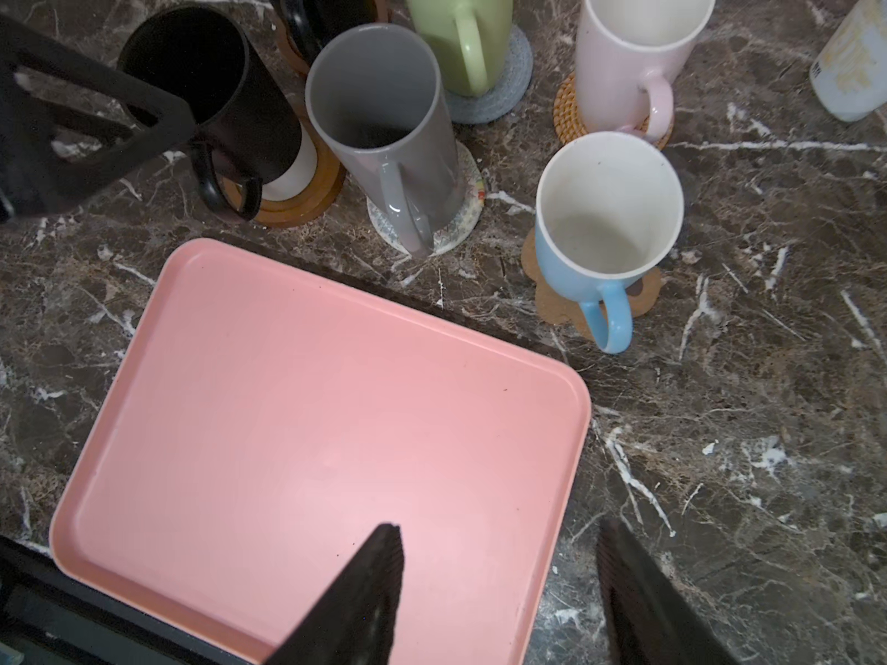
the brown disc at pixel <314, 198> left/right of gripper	Left
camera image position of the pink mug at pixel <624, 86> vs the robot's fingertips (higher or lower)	Higher
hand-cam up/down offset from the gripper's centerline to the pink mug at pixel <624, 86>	Up: 4 in
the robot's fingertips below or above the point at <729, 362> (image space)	Below
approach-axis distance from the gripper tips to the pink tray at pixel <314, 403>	7 in
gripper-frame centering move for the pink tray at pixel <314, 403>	Left: 6 in, down: 4 in
